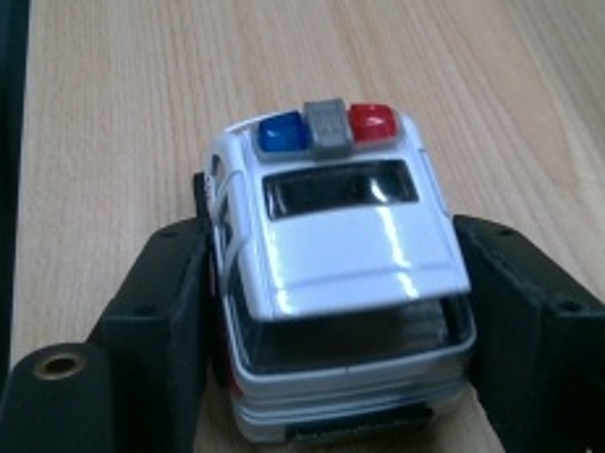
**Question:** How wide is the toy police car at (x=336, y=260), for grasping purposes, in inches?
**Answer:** The physical width of the toy police car at (x=336, y=260) comes out to 1.2 in.

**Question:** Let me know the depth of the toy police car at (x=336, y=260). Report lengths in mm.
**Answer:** The range from the camera to the toy police car at (x=336, y=260) is 66 mm.

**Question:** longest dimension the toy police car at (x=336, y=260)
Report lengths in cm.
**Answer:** The real-world length of the toy police car at (x=336, y=260) comes to approximately 4.5 cm.

